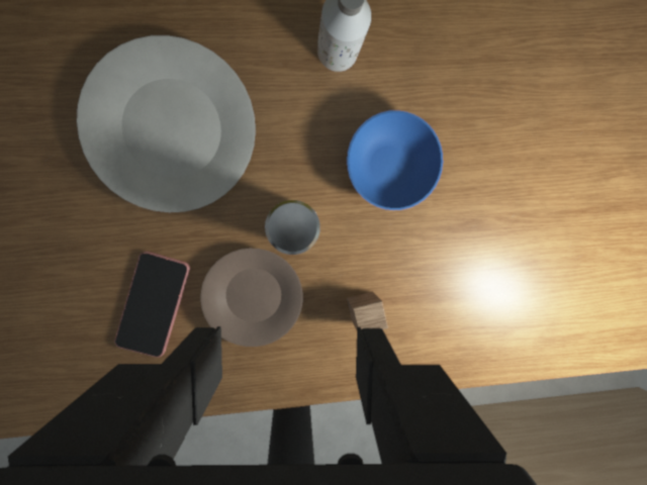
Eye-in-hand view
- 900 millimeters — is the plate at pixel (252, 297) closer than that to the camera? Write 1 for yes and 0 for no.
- 1
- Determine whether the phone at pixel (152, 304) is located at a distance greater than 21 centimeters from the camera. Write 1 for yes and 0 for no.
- 1
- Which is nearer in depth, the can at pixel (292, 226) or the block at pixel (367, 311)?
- the can
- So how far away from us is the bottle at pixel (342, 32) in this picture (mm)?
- 400 millimeters
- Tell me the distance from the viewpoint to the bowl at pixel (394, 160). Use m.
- 0.511 meters
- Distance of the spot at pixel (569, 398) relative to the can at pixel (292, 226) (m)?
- 1.628 meters
